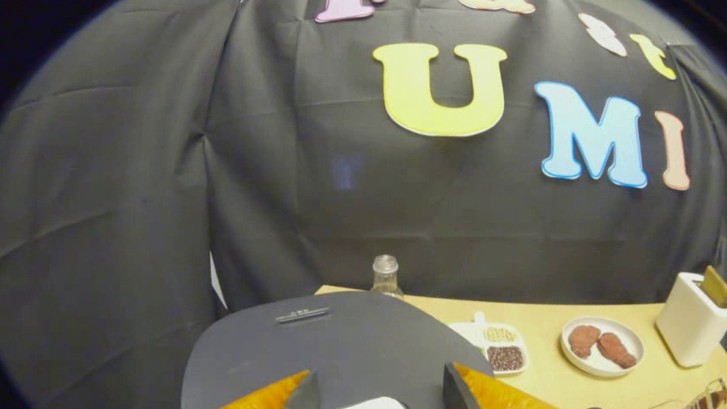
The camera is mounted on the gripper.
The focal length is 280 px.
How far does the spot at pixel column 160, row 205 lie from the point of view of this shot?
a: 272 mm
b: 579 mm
b: 579 mm
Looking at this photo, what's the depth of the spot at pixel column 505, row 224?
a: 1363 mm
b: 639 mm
b: 639 mm
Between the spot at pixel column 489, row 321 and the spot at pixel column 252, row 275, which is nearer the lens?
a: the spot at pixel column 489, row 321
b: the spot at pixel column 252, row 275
a: the spot at pixel column 489, row 321
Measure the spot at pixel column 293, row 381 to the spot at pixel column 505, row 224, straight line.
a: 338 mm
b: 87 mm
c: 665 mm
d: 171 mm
c: 665 mm
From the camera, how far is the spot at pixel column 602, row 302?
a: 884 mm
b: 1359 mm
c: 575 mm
c: 575 mm
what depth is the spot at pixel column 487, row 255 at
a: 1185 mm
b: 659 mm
b: 659 mm
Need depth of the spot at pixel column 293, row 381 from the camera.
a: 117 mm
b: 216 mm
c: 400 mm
a: 117 mm
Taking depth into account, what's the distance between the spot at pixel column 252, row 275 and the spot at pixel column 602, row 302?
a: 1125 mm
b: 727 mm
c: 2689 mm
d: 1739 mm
a: 1125 mm
